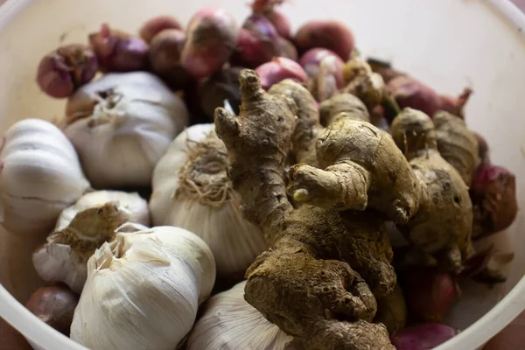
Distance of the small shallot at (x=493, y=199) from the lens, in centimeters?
Approximately 36.3 centimeters
